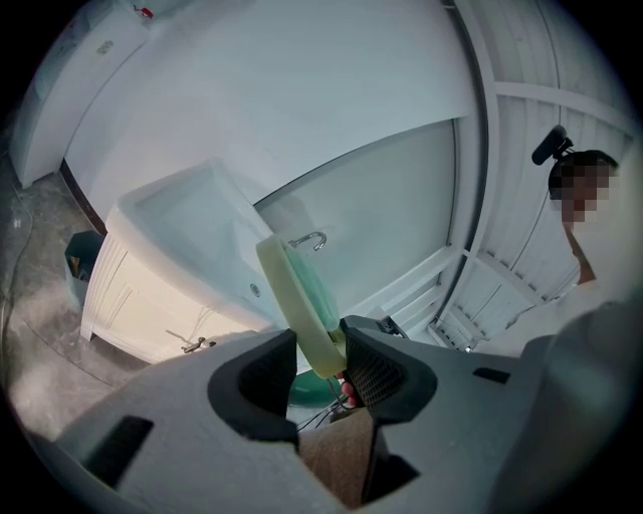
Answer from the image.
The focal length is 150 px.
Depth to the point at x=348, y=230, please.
roughly 1098 mm
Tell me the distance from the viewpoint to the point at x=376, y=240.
roughly 1264 mm
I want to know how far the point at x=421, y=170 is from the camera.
roughly 989 mm
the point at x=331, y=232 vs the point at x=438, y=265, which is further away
the point at x=438, y=265
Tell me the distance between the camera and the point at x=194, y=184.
roughly 330 mm
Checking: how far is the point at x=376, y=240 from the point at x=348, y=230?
roughly 328 mm
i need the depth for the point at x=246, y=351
roughly 72 mm
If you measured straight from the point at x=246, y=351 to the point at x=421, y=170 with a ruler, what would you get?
roughly 1454 mm
